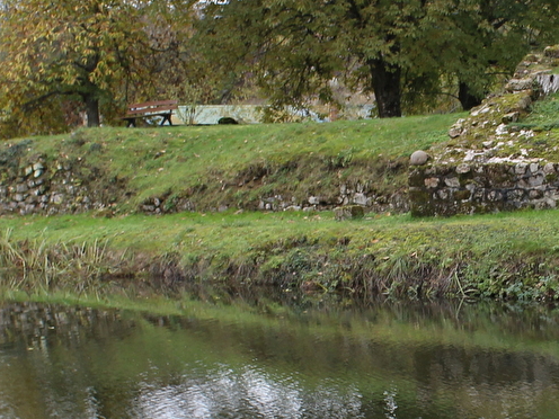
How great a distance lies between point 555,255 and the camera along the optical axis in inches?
605

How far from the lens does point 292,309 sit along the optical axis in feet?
54.5

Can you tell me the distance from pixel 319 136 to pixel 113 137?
20.8ft

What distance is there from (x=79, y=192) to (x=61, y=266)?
15.5 ft

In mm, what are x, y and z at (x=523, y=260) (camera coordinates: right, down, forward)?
(3422, 715, 15594)

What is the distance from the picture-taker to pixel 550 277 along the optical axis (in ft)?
49.6

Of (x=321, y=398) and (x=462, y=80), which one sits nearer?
(x=321, y=398)

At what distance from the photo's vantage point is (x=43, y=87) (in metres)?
31.8

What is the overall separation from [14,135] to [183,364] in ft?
75.5

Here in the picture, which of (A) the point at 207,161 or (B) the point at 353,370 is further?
(A) the point at 207,161

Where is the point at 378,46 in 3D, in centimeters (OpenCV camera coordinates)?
(203, -333, 2323)

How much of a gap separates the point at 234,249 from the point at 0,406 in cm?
923

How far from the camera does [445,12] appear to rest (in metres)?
22.4

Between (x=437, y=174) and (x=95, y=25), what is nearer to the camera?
(x=437, y=174)

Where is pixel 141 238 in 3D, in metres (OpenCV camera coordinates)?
(-2.61, 0.57, 22.68)

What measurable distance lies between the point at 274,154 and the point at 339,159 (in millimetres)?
2072

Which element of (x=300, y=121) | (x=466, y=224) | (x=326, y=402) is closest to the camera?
(x=326, y=402)

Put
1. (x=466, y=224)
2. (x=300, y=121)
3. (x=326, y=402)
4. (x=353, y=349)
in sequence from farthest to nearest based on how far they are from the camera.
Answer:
(x=300, y=121) → (x=466, y=224) → (x=353, y=349) → (x=326, y=402)

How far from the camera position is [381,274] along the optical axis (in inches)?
676

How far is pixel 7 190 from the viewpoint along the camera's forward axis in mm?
29153

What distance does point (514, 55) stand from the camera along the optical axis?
23982mm

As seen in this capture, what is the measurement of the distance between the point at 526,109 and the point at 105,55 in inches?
552

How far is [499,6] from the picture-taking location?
2378 centimetres
